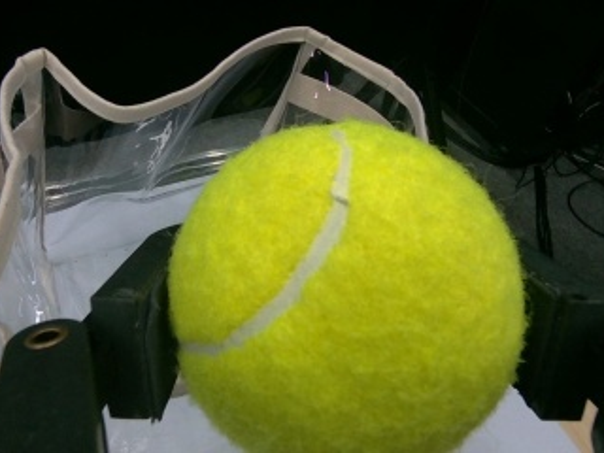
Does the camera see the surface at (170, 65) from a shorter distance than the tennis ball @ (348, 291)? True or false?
false

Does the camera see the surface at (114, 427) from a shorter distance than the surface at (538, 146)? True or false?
true

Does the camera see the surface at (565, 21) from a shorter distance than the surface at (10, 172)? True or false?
false

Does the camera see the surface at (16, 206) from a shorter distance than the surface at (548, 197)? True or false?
true

